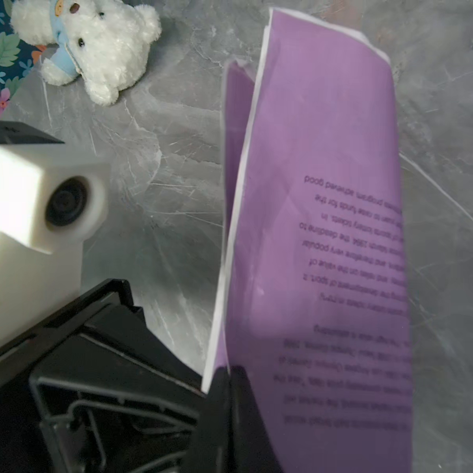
Query: If the white teddy bear gets towed away from the middle of the image, which side goes last, right or left?
Result: Right
Query: Which of the gripper's sides, left or right, faces the white teddy bear from the wrist camera's view?
Result: Left
